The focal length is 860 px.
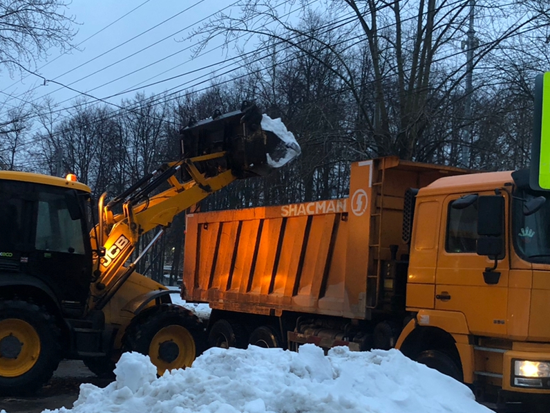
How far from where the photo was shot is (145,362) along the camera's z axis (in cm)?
711

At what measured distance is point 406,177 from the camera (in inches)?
430

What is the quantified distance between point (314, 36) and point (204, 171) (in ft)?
28.2

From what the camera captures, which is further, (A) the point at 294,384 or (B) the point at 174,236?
(B) the point at 174,236

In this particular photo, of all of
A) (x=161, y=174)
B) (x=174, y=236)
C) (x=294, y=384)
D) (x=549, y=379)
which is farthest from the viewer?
(x=174, y=236)

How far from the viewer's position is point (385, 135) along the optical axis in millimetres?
18893

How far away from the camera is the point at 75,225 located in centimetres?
1163

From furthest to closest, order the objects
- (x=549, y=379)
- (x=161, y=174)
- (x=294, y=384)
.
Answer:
1. (x=161, y=174)
2. (x=549, y=379)
3. (x=294, y=384)

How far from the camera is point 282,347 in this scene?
12.8 m

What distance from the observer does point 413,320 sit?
983 cm

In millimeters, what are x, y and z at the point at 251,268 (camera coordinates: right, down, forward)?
(-361, 947, 13130)

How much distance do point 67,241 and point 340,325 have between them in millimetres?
3854

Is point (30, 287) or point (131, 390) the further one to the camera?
point (30, 287)

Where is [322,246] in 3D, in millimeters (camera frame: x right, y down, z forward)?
(624, 543, 11570)

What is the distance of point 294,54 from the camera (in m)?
22.9

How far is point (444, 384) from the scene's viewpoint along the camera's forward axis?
6848mm

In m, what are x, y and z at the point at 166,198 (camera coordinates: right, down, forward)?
(-1.62, -0.11, 12.72)

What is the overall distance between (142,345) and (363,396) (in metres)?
6.00

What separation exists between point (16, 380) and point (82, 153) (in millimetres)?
37978

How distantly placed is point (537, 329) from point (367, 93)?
14.6 m

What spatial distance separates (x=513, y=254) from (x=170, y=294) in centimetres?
515

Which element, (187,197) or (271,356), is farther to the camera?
(187,197)

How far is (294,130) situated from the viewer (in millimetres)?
24764
